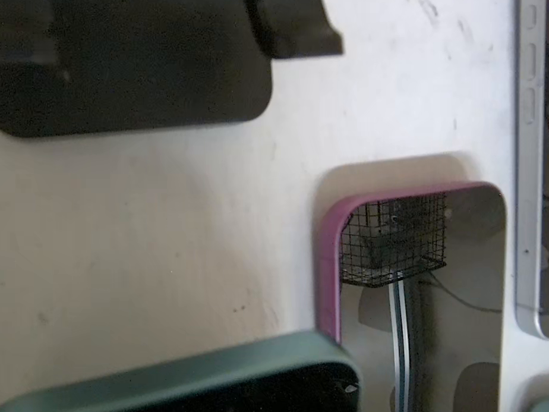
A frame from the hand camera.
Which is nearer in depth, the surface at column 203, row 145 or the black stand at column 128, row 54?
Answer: The black stand at column 128, row 54 is closest.
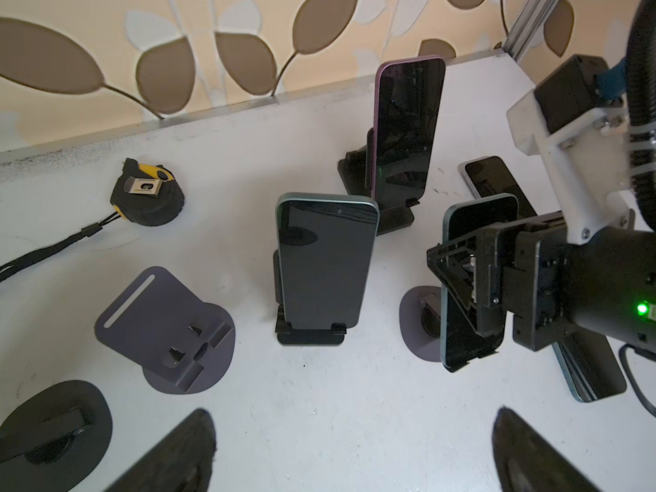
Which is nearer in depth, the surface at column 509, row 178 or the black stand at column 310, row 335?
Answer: The black stand at column 310, row 335 is closest.
